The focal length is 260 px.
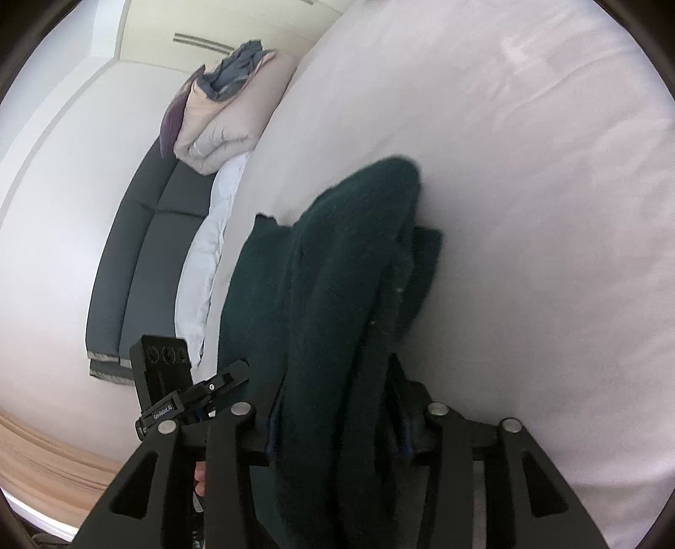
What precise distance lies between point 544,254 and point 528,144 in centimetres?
5.6

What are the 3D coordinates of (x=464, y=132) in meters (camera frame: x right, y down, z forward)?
(0.073, -0.091, 0.115)

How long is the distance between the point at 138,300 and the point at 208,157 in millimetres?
842

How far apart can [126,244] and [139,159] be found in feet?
2.270

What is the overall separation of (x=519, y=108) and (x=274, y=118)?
0.976m

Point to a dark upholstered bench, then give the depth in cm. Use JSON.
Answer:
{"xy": [144, 237], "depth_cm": 111.8}

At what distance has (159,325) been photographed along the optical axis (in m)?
1.090

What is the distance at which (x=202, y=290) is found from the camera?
0.888 metres

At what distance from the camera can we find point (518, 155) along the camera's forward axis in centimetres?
8.6

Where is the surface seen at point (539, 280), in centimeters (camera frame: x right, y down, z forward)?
(7.4, -0.4, 7.4)

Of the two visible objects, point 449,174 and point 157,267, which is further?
point 157,267

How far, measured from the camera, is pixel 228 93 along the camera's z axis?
2.616 feet

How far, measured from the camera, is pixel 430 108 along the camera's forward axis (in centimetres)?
14.2

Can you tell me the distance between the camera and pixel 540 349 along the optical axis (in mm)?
68

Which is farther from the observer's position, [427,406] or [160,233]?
[160,233]

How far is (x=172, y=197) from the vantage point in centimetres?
121.9

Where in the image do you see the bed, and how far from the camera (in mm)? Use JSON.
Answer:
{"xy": [527, 211], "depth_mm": 82}

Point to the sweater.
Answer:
(338, 253)

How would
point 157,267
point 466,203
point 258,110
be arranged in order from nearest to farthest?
point 466,203 → point 258,110 → point 157,267

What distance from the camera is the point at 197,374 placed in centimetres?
84.9
